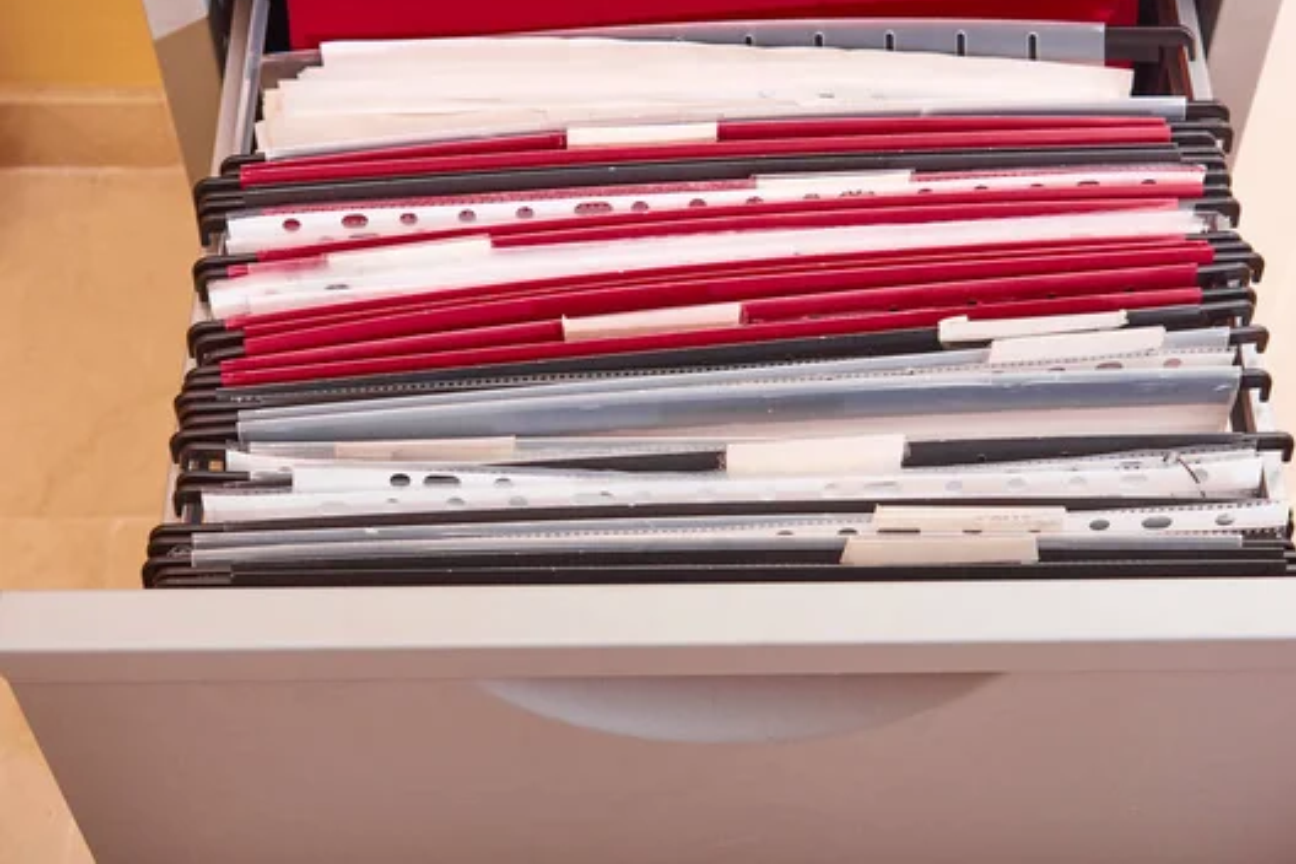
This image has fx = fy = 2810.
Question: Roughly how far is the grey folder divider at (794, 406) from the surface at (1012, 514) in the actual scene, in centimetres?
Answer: 7.6 cm.

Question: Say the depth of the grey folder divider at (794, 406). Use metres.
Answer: 0.865 m.

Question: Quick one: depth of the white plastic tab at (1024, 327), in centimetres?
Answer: 86.9 cm.

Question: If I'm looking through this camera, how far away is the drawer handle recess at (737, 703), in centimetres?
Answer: 83.3 cm.

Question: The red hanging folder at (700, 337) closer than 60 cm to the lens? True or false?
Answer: False.

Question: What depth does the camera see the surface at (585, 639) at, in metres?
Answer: 0.778 m.

